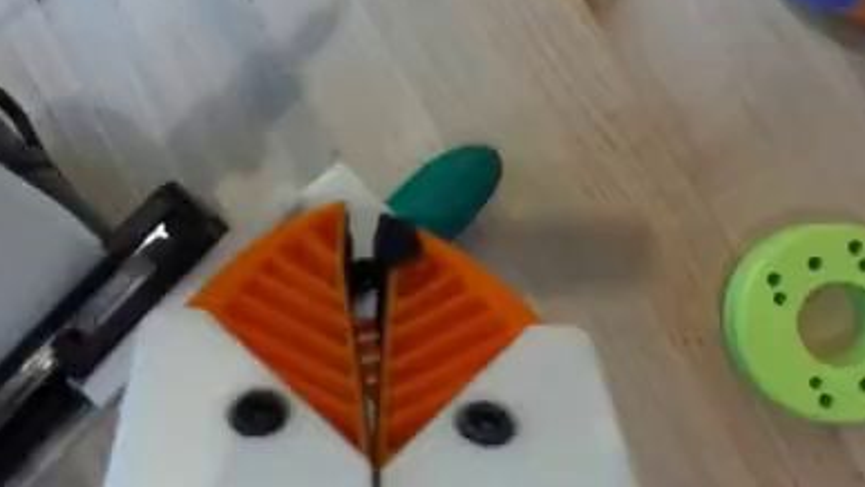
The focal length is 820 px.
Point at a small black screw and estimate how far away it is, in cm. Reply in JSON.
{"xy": [258, 409], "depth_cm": 14.1}
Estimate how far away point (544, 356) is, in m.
0.155
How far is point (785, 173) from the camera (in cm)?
38.0
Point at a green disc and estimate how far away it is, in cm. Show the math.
Location: (848, 389)
Edge pixels: (831, 224), (831, 423)
Apparent size = 423 - 224 = 199 px
Physical size: about 8.7 cm
Distance from the camera = focal length * physical size / apparent size = 820 * 8.7 / 199 = 35.8 cm
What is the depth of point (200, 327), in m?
0.160
